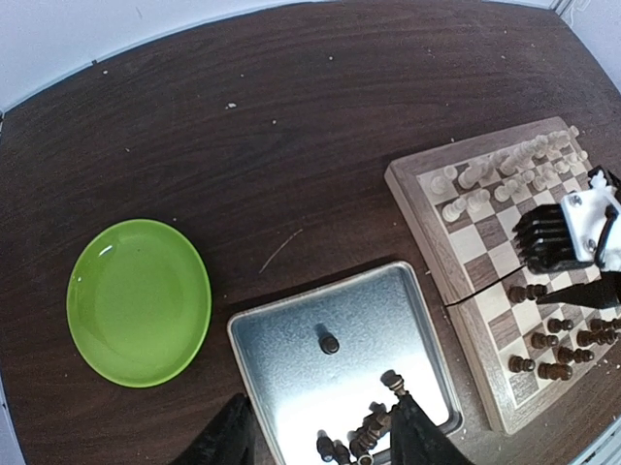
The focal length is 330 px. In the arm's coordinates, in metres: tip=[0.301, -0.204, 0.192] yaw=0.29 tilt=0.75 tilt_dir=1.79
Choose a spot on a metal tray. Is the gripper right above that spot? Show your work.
Metal tray: pixel (305, 391)
Spot straight below the gripper: (307, 370)
Gap right in the image: about -0.002 m
Gap up in the image: about -0.019 m
Image right, in the arm's axes = (cos(yaw), sin(yaw)) = (cos(0.29), sin(0.29)) = (0.958, 0.286)
Image up, in the arm's axes = (-sin(yaw), cos(yaw)) = (-0.286, 0.958)
Move = gap right * image right + gap up * image up = -0.002 * (0.958, 0.286) + (-0.019) * (-0.286, 0.958) = (0.004, -0.019) m
New position = tip + move = (0.301, -0.204) + (0.004, -0.019) = (0.305, -0.223) m
Length of the move = sqrt(0.004^2 + (-0.019)^2) = 0.019 m
Lined up (within 0.02 m)? 0.019 < 0.02, so yes
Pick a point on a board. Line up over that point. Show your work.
Board: pixel (469, 252)
Spot straight below the gripper: (307, 370)
Gap right in the image: about 0.145 m
Gap up in the image: about 0.100 m
Image right, in the arm's axes = (cos(yaw), sin(yaw)) = (cos(0.29), sin(0.29)) = (0.958, 0.286)
Image up, in the arm's axes = (-sin(yaw), cos(yaw)) = (-0.286, 0.958)
Move = gap right * image right + gap up * image up = 0.145 * (0.958, 0.286) + 0.100 * (-0.286, 0.958) = (0.110, 0.137) m
New position = tip + move = (0.301, -0.204) + (0.110, 0.137) = (0.411, -0.067) m
Length of the move = sqrt(0.110^2 + 0.137^2) = 0.176 m
Lined up to begin with (within 0.02 m)? 0.176 >= 0.02, so no
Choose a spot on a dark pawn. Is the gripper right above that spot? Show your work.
Dark pawn: pixel (518, 363)
Spot straight below the gripper: (307, 370)
Gap right in the image: about 0.186 m
Gap up in the image: about -0.005 m, after correcting for the viewing angle (in raw pixels, the point is above the landing spot)
Image right, in the arm's axes = (cos(yaw), sin(yaw)) = (cos(0.29), sin(0.29)) = (0.958, 0.286)
Image up, in the arm's axes = (-sin(yaw), cos(yaw)) = (-0.286, 0.958)
Move = gap right * image right + gap up * image up = 0.186 * (0.958, 0.286) + (-0.005) * (-0.286, 0.958) = (0.180, 0.048) m
New position = tip + move = (0.301, -0.204) + (0.180, 0.048) = (0.481, -0.156) m
Length of the move = sqrt(0.180^2 + 0.048^2) = 0.186 m
Lined up (within 0.02 m)? 0.186 >= 0.02, so no
